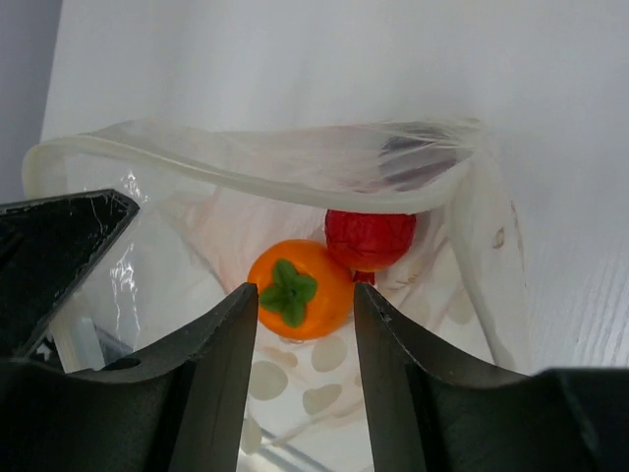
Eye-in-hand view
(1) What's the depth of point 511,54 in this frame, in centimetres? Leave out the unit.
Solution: 27.3
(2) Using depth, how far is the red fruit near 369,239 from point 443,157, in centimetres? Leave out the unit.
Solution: 8.9
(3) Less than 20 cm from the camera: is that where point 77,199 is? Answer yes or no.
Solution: Yes
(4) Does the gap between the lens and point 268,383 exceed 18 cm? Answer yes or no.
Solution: Yes
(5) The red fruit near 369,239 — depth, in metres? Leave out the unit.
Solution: 0.265
